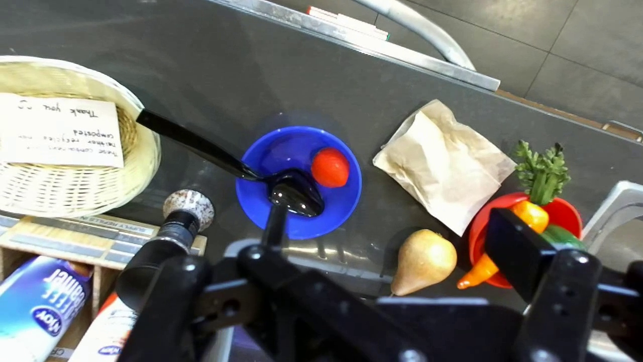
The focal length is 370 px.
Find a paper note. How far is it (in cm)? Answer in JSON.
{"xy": [61, 131], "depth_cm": 39.9}
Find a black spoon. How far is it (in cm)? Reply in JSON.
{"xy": [274, 183], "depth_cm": 42.9}
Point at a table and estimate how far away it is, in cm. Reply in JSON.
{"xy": [201, 66], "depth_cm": 39.3}
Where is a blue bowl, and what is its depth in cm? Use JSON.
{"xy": [339, 211], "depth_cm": 43.9}
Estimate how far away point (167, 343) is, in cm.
7.8
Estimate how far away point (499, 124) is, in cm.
43.8
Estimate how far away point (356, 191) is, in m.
0.422
